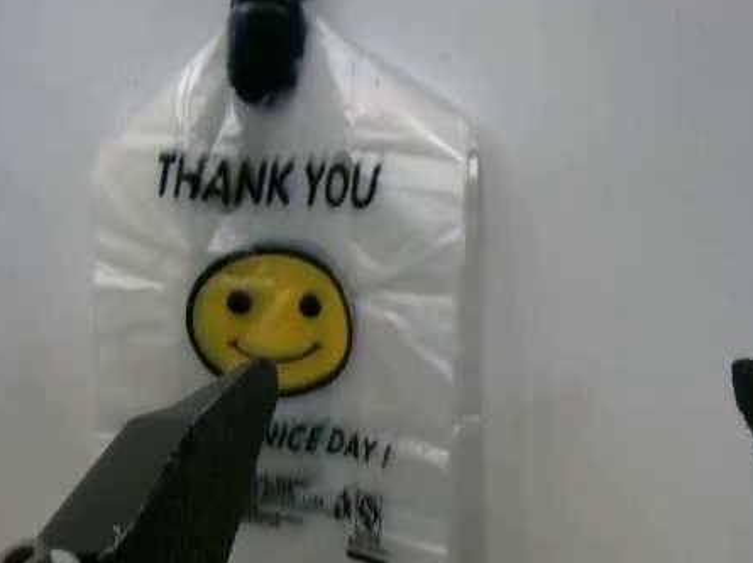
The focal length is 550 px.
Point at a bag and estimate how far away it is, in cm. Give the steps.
Position in the image: (300, 362)
Edge pixels: (96, 345), (475, 342)
Size in pixels = √((475 - 96)² + (345 - 342)²) = 379 px
Physical size ≈ 30.9 cm
Distance = focal length · physical size / size in pixels = 550 · 30.9 / 379 = 44.8 cm
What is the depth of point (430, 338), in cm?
39.6
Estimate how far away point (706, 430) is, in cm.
41.2
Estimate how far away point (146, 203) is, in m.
0.418
